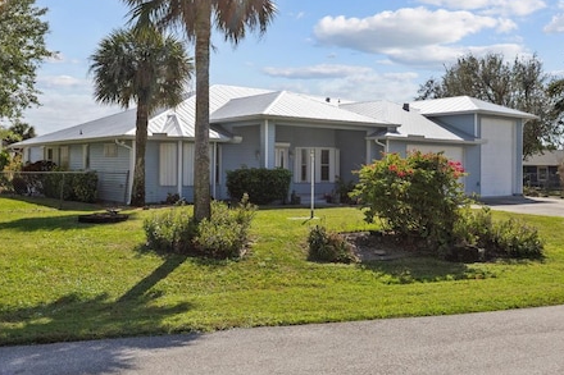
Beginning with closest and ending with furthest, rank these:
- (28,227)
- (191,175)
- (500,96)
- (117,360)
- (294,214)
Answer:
(117,360)
(28,227)
(294,214)
(191,175)
(500,96)

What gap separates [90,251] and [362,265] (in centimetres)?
510

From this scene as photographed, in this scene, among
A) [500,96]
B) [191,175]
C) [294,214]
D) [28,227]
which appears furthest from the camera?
[500,96]

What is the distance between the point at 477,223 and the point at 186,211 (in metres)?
6.78

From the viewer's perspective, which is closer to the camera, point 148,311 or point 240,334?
point 240,334

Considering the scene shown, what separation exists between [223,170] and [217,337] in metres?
16.7

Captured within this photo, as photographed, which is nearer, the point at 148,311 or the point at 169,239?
the point at 148,311

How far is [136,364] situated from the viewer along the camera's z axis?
579 cm

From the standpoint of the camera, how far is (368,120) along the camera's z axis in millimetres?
24015

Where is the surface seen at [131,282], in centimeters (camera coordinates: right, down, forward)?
(-239, 150, 981)

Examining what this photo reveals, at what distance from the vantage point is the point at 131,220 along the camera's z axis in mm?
14947

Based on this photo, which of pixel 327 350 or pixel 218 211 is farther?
pixel 218 211

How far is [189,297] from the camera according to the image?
29.5 feet

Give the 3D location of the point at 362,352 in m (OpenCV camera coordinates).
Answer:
(0.81, 1.67, 6.05)

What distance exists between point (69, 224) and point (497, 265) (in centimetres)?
964

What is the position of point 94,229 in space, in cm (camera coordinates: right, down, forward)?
(-407, 91, 1341)

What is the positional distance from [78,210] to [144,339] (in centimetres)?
1306

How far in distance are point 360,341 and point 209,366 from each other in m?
1.74

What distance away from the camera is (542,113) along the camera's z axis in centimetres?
4394

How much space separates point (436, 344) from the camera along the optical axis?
626 cm

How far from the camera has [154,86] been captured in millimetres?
19121

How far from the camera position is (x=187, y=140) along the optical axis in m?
21.5

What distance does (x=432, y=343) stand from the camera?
6.32 m
